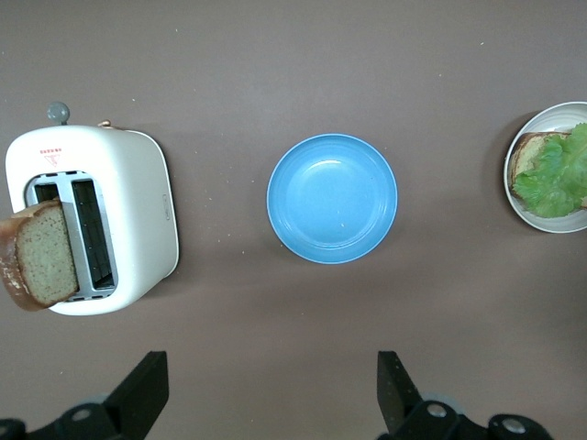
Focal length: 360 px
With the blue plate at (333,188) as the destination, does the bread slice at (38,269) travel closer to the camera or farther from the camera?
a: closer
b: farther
b: farther
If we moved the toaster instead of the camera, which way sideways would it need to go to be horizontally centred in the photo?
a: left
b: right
b: right
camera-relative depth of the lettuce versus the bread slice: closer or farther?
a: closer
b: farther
b: farther
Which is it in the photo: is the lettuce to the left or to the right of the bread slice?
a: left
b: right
b: right
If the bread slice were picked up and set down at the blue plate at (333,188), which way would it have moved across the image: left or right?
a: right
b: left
a: right
